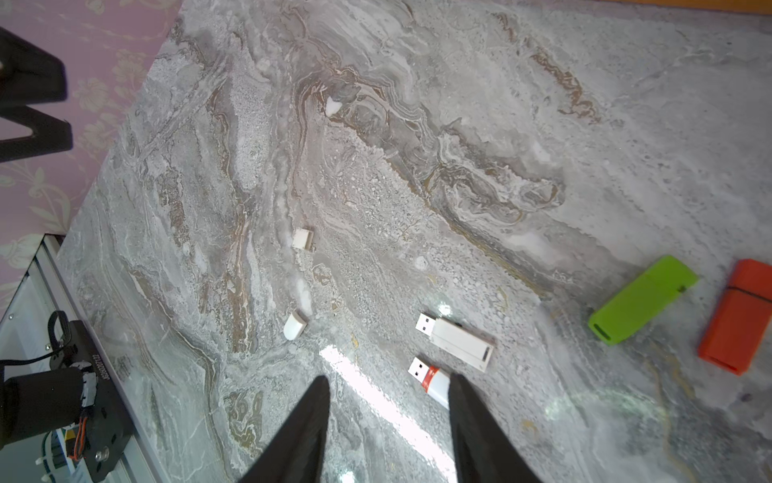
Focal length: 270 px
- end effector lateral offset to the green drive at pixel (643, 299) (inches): right by 5.8
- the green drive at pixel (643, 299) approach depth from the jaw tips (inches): 2.4
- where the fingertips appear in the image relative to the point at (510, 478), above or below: above
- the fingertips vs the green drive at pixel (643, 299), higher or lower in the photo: lower
